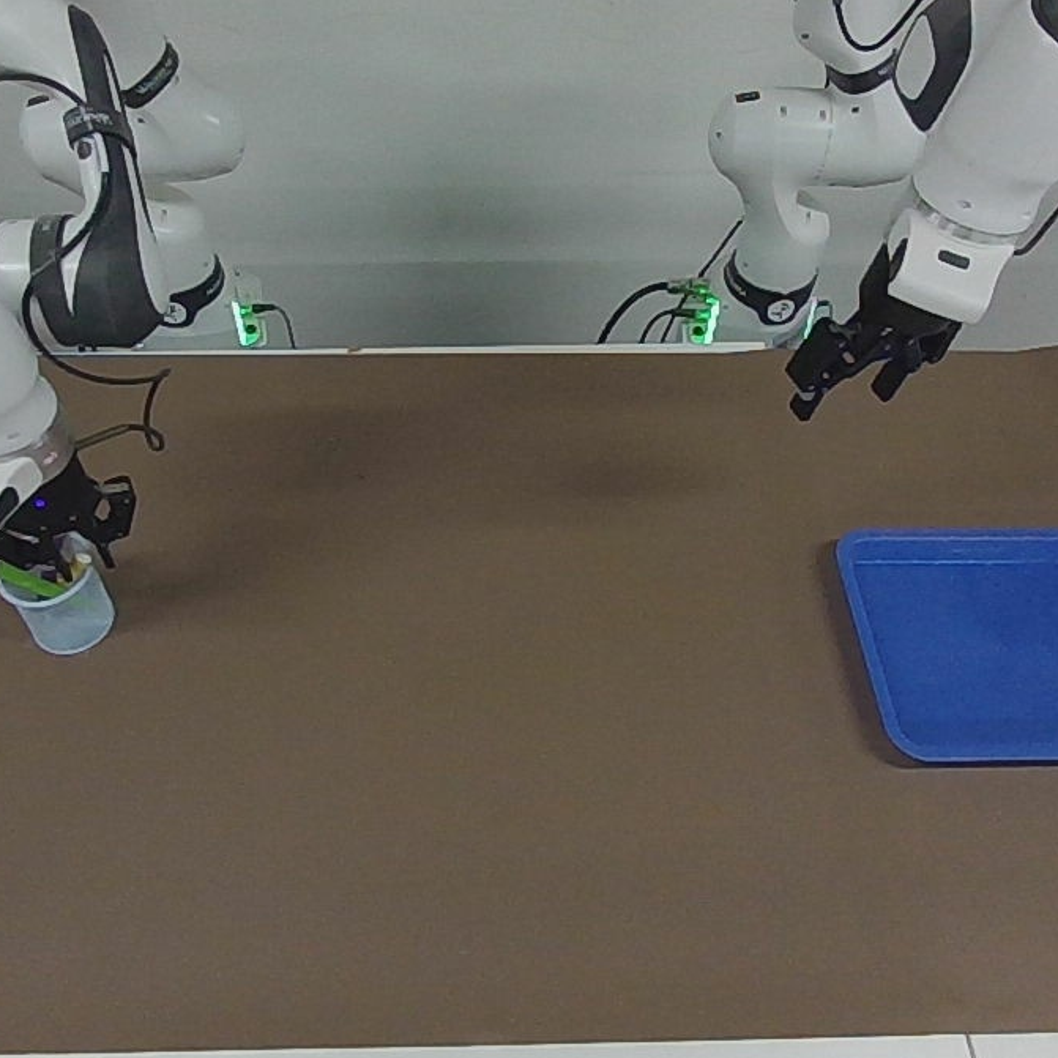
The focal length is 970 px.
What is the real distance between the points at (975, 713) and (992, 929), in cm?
21.0
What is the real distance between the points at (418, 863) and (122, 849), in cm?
26.9
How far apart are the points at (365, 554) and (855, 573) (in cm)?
53.1
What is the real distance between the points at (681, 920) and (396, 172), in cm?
137.1
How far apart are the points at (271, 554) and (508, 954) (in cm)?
48.6
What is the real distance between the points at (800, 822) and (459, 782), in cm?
31.9
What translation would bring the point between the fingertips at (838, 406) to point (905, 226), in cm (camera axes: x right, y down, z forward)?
-1.6, -10.2, -17.4
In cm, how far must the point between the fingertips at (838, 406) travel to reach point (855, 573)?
25.7
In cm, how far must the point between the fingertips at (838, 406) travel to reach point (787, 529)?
26.5
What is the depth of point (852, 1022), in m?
0.79
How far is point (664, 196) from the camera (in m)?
1.80
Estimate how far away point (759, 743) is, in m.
0.94
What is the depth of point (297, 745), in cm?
93.3
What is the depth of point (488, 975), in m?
0.82
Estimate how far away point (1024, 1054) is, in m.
0.79
